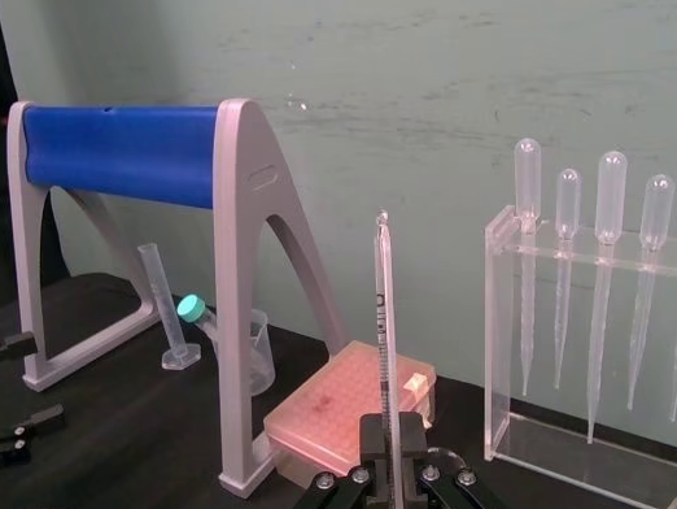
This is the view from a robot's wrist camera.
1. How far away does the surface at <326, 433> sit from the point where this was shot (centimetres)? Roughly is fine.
36 cm, roughly.
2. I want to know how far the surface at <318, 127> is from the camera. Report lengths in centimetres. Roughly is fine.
Roughly 77 cm.
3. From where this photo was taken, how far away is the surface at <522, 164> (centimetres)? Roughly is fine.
It's about 29 cm away.
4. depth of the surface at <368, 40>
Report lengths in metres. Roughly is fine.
The surface at <368, 40> sits about 0.66 m away.
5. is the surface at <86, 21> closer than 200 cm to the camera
yep
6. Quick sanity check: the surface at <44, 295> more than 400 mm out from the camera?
yep
